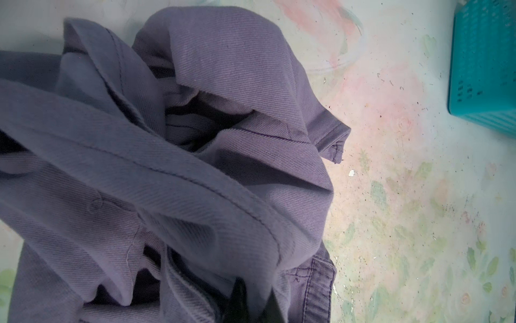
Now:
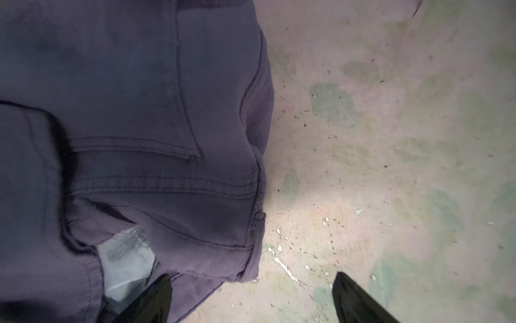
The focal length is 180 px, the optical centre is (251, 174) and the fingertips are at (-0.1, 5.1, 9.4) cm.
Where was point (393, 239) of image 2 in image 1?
[384, 277]
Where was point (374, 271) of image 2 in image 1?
[373, 295]
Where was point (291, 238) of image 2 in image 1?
[342, 265]
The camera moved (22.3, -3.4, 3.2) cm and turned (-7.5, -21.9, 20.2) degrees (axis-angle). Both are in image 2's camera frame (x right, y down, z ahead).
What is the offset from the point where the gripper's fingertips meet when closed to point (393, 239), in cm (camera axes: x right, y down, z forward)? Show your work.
In image 1: (384, 277)
Lens distortion: small
With the camera's turn undone = (384, 277) rotated by (7.5, 21.9, -20.2) degrees = (571, 204)
Parallax in x = 571 - 393 = 178 px
Pixels from centre = 571 - 251 = 320 px
Depth = (focal length * move right - pixels from centre * move ahead) / parallax = (180 * 22.3 - 320 * 3.2) / 178 = (4014 - 1024) / 178 = 2990 / 178 = 16.8 cm
Right of the camera ≈ 13.3 cm
Down from the camera ≈ 5.6 cm
From the fingertips = (right, down, depth) - fingertips = (13.3, 5.6, 16.8) - (-0.1, 5.1, 9.4) = (13.4, 0.5, 7.4) cm
Would the fingertips close on that exact spot? no
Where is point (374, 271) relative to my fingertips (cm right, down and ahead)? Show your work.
In image 1: (373, 295)
Lens distortion: small
With the camera's turn undone = (373, 295) rotated by (7.5, 21.9, -20.2) degrees = (553, 232)
Parallax in x = 553 - 374 = 179 px
Pixels from centre = 553 - 251 = 302 px
Depth = (focal length * move right - pixels from centre * move ahead) / parallax = (180 * 22.3 - 302 * 3.2) / 179 = (4014 - 966.4) / 179 = 3047.6 / 179 = 17.0 cm
Right of the camera ≈ 11.6 cm
Down from the camera ≈ 8.5 cm
From the fingertips = (right, down, depth) - fingertips = (11.6, 8.5, 17.0) - (-0.1, 5.1, 9.4) = (11.7, 3.4, 7.6) cm
Would the fingertips close on that exact spot? no
